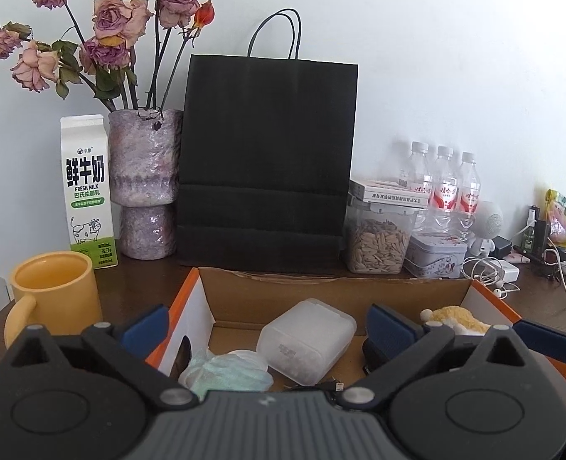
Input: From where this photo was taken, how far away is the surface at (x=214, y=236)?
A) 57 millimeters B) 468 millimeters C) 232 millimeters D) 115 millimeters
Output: B
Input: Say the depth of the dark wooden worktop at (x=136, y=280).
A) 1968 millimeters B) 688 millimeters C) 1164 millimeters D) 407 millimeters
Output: D
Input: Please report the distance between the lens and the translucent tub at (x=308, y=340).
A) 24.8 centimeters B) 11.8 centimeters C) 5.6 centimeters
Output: A
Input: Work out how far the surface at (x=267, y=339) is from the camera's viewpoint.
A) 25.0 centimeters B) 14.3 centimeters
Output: A
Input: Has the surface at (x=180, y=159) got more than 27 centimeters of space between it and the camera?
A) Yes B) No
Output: A
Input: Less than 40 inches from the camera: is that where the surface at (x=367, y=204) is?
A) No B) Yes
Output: B
